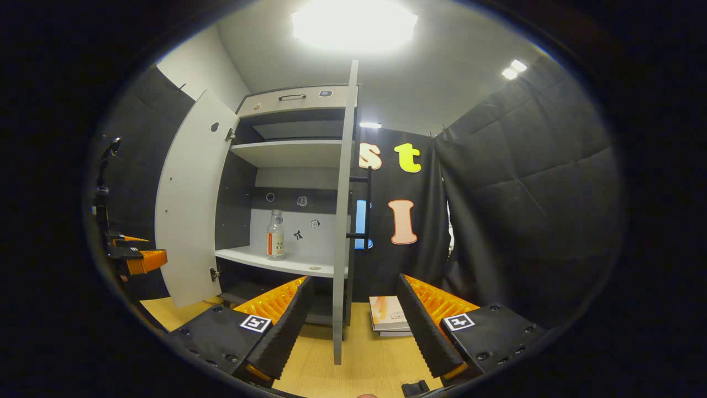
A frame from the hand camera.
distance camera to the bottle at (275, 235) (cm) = 50.6
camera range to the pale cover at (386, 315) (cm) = 51.6
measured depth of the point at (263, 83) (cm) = 152.1
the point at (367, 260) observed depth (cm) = 89.8
